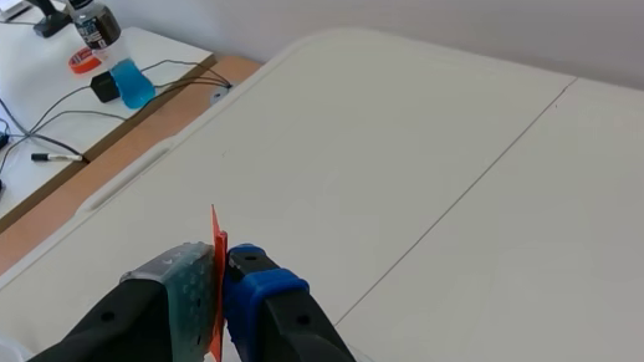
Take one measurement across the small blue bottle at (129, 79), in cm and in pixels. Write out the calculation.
Actual span ≈ 8.7 cm
Edges: (118, 63), (145, 103)
Span in the image = √((145 - 118)² + (103 - 63)²) = 48 px
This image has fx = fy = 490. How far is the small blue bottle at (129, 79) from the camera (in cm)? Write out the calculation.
Distance from the camera = focal length × actual span / span in the image = 490 × 8.7 / 48 = 88.8 cm
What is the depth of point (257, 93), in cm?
47.6
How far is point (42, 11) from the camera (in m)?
1.41
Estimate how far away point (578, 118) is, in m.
0.34
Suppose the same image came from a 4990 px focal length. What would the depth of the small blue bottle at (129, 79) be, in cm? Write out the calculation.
Distance from the camera = focal length × actual span / span in the image = 4990 × 8.7 / 48 = 904.4 cm
